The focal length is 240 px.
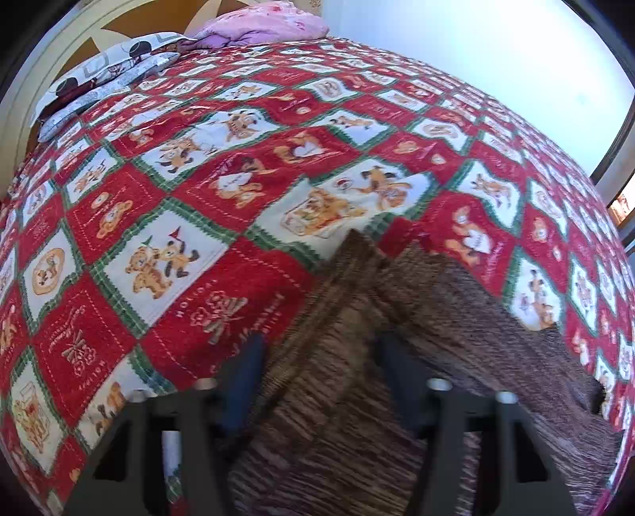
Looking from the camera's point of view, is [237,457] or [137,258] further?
[137,258]

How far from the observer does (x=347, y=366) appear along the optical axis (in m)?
0.102

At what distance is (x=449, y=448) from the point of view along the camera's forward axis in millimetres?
43

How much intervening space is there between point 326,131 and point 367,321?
21.3 centimetres

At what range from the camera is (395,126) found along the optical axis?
0.260 meters

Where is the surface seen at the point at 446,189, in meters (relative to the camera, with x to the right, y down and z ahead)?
(0.113, -0.074, 0.189)

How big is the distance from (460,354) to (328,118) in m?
0.278

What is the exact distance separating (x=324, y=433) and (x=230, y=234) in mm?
131

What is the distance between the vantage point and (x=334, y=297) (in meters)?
0.120

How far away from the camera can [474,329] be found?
11.5 cm

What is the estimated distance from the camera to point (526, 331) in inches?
4.72

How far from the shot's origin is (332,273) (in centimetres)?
12.6

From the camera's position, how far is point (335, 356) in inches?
4.07

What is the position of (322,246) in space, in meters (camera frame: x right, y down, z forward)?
(0.002, -0.016, 0.145)

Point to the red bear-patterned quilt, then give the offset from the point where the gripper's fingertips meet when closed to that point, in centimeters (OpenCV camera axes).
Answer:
[198, 167], offset (-11.1, -13.1, 5.5)

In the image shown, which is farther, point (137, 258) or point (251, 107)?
point (251, 107)

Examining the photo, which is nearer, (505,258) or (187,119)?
(505,258)

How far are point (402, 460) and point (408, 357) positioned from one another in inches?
2.07
